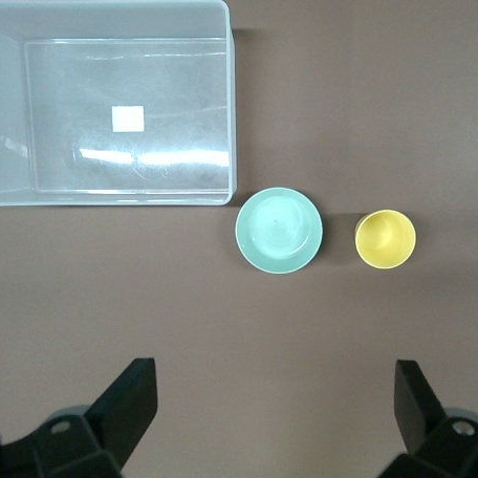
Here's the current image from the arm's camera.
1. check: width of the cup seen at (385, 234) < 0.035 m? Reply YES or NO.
NO.
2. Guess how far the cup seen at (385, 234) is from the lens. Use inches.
Maybe 22.8 in.
